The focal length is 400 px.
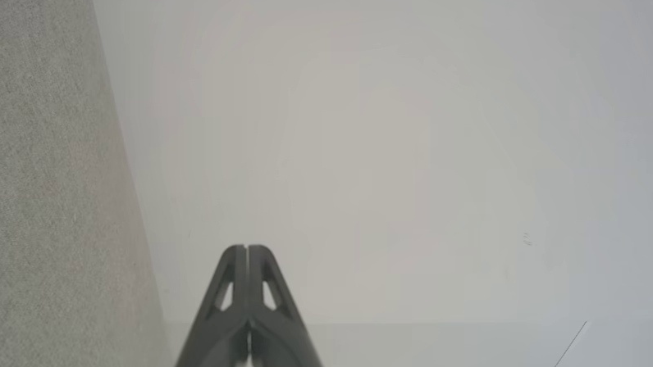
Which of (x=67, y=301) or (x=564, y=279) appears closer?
(x=67, y=301)

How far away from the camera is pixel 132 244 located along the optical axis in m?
0.35

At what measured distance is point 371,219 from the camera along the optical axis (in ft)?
2.20

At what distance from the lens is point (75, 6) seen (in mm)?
263

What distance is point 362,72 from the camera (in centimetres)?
53.8

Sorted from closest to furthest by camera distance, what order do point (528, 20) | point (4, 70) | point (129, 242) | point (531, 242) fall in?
point (4, 70), point (129, 242), point (528, 20), point (531, 242)

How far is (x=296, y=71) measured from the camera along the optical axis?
53.4cm

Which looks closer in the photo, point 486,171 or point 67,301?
point 67,301

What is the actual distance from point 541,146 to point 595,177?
0.335ft

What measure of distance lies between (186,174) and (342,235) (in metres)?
0.27

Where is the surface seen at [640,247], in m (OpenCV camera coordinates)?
(0.481, 0.101, 0.708)

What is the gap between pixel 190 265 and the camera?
2.360 ft

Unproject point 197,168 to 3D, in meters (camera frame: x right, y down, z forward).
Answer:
(-0.199, -0.023, 0.605)

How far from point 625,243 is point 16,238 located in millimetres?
806

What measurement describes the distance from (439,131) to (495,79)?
91 millimetres

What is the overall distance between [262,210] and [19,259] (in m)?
0.47

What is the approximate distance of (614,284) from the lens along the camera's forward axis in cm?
75.6

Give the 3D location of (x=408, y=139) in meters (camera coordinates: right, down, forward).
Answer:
(0.110, -0.060, 0.590)

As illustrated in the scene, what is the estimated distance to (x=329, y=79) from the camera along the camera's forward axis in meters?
0.54

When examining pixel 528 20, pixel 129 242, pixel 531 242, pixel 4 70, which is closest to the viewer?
pixel 4 70

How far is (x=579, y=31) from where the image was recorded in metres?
0.51

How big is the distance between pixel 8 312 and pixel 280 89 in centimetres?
42.5

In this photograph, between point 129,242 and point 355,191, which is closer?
point 129,242
